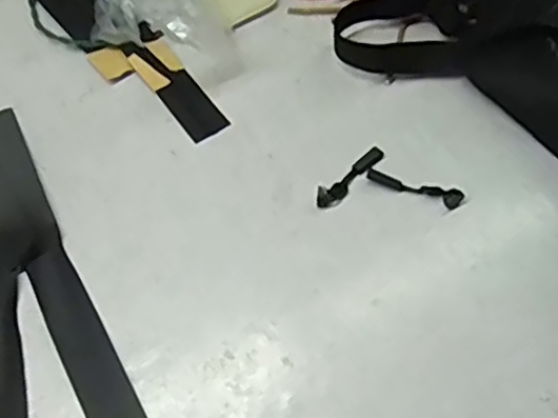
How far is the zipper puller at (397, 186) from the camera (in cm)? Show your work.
Endpoints: (366, 177), (464, 201)
Actual size ≈ 6.8 cm
Size in pixels = √((464 - 366)² + (201 - 177)²) = 101 px
Focal length ≈ 680 px
Depth = focal length × actual size / size in pixels = 680 × 6.8 / 101 = 45.8 cm
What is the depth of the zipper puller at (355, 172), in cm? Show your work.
Endpoints: (316, 204), (383, 155)
Actual size ≈ 5.7 cm
Size in pixels = √((383 - 316)² + (204 - 155)²) = 83 px
Depth = focal length × actual size / size in pixels = 680 × 5.7 / 83 = 46.7 cm
